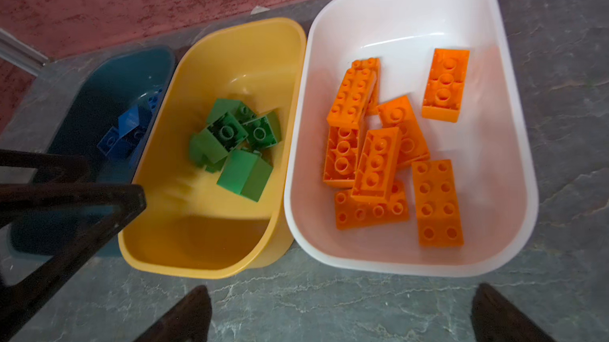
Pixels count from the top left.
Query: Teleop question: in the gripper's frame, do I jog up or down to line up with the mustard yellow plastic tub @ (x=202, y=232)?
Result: You'd move down.
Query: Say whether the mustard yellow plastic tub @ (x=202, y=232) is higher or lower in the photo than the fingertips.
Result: In the photo, the mustard yellow plastic tub @ (x=202, y=232) appears higher than the fingertips.
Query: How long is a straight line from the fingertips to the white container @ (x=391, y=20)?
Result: Distance is 27.0 centimeters.
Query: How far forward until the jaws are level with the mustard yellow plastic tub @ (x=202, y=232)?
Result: 15.9 centimeters in the pointing direction.
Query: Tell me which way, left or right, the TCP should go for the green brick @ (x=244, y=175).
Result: Left, no doubt.
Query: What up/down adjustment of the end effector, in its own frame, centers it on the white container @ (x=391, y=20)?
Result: It's 7.4 centimeters up.
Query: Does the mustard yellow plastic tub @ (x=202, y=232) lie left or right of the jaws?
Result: Should be left.
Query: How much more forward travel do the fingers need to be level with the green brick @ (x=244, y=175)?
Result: About 16.1 centimeters.
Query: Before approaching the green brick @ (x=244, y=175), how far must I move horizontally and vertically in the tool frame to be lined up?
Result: Shift 8.7 centimeters left and 5.1 centimeters down.
